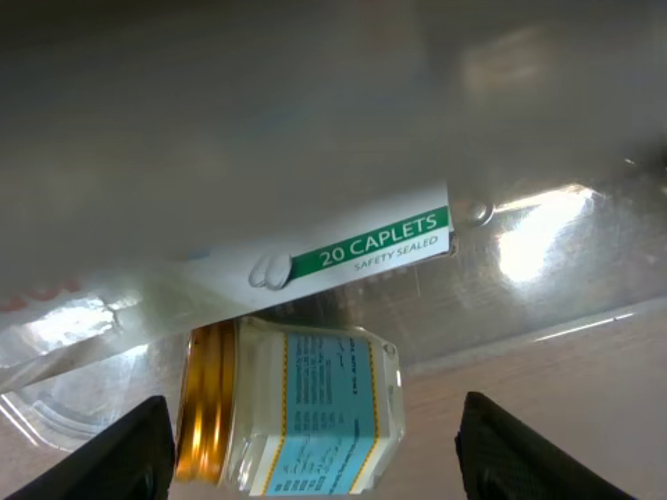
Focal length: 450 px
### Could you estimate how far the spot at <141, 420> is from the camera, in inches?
Looks like 3.1 inches.

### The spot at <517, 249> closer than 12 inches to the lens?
Yes

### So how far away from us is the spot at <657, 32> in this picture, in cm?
10.4 centimetres or so.

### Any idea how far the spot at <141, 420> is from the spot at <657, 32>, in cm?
Estimated: 13.7 centimetres.

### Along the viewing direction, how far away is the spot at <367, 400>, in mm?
105 millimetres, roughly.

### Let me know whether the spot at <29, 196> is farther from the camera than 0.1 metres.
No

